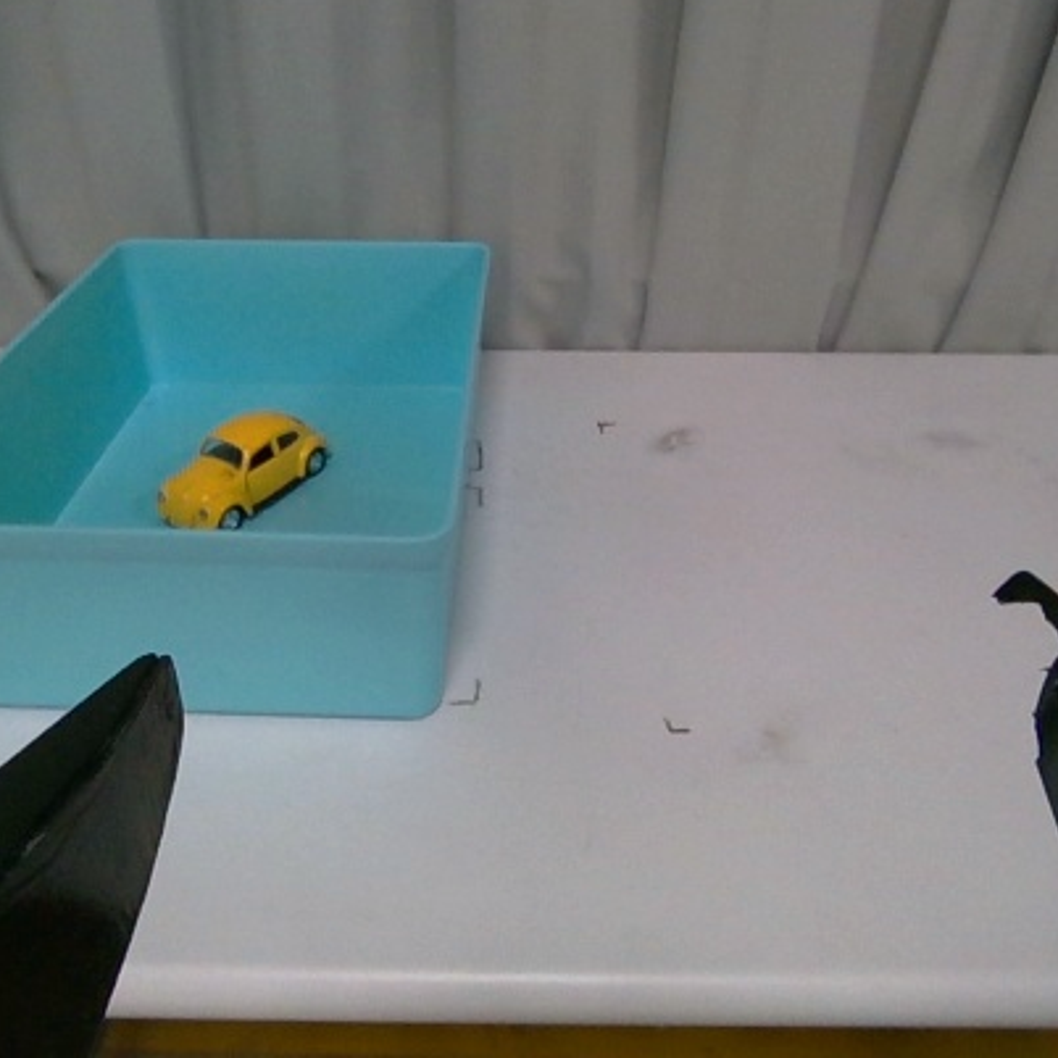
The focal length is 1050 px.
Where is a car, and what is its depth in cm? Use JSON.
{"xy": [259, 453], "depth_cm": 54.0}
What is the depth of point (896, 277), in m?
0.66
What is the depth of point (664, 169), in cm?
62.3
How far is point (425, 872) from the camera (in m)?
0.38
